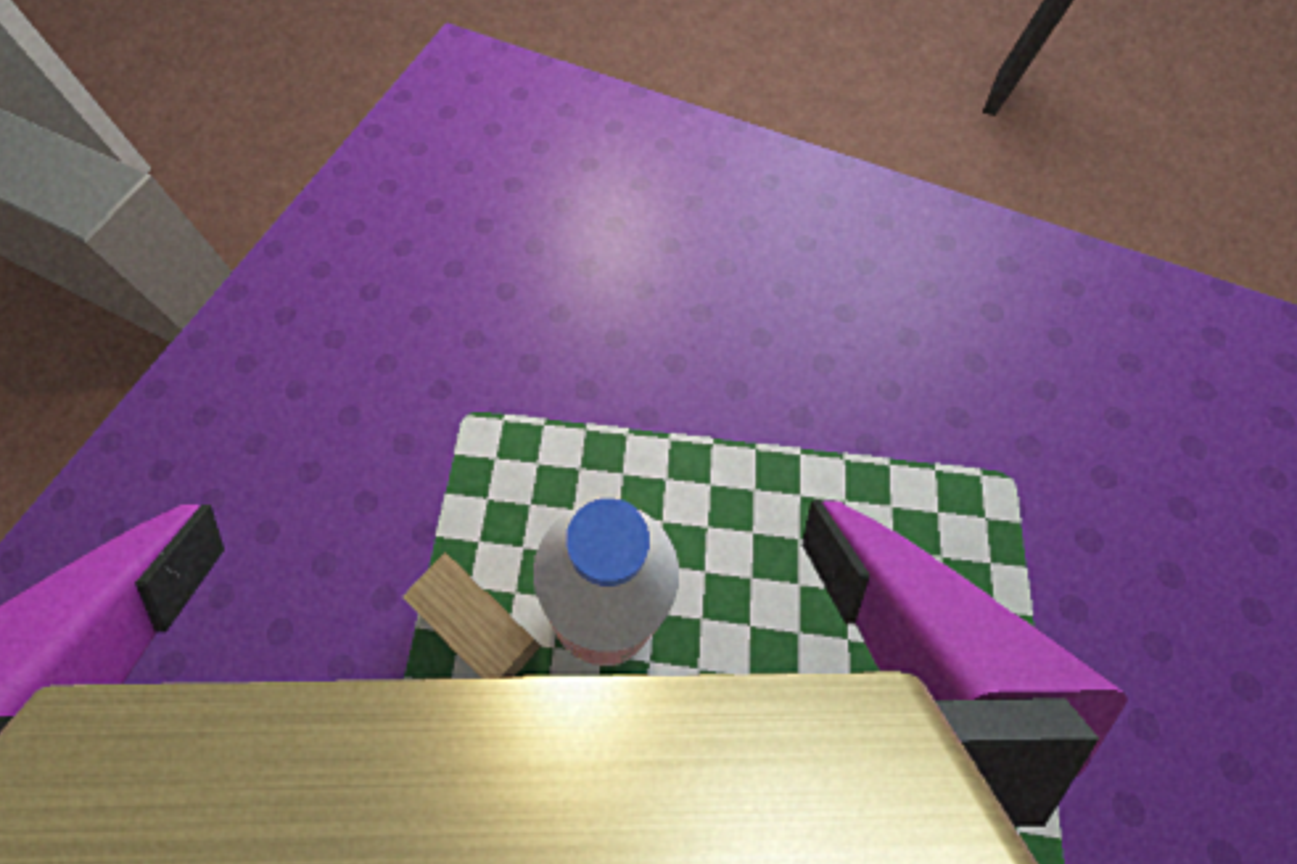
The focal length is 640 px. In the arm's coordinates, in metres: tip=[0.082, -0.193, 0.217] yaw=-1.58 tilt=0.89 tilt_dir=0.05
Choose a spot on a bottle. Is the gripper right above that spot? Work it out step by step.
Bottle: at (606, 558)
Going straight down, the gripper lands at: (563, 629)
Error right in the image ≈ 0.018 m
Error up in the image ≈ 0.017 m
Image right, in the arm's axes = (cos(yaw), sin(yaw)) = (cos(-1.58), sin(-1.58)) = (-0.009, -1.000)
Image up, in the arm's axes = (-sin(yaw), cos(yaw)) = (1.000, -0.009)
Move = error right × image right + error up × image up = 0.018 × (-0.009, -1.000) + 0.017 × (1.000, -0.009) = (0.017, -0.018) m
New position = tip + move = (0.082, -0.193) + (0.017, -0.018) = (0.099, -0.211) m
Distance to move = √(0.017² + (-0.018)²) = 0.025 m
Lined up (within 0.02 m)? 0.025 ≥ 0.02, so no
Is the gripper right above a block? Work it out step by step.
Block: at (471, 622)
Going straight down, the gripper lands at: (563, 629)
Error right in the image ≈ -0.059 m
Error up in the image ≈ 0.014 m
Image right, in the arm's axes = (cos(yaw), sin(yaw)) = (cos(-1.58), sin(-1.58)) = (-0.009, -1.000)
Image up, in the arm's axes = (-sin(yaw), cos(yaw)) = (1.000, -0.009)
Move = error right × image right + error up × image up = -0.059 × (-0.009, -1.000) + 0.014 × (1.000, -0.009) = (0.015, 0.059) m
New position = tip + move = (0.082, -0.193) + (0.015, 0.059) = (0.097, -0.134) m
Distance to move = √(0.015² + 0.059²) = 0.061 m
Lined up (within 0.02 m)? 0.061 ≥ 0.02, so no
